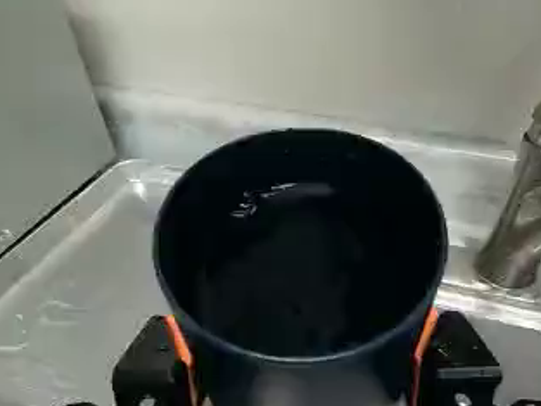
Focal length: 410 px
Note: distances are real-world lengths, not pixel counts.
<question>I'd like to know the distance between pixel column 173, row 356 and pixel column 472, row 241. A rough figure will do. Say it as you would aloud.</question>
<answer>sixteen inches</answer>
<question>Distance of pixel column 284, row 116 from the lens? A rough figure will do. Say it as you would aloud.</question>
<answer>twenty inches</answer>
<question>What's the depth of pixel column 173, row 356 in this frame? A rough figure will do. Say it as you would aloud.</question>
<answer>five inches</answer>
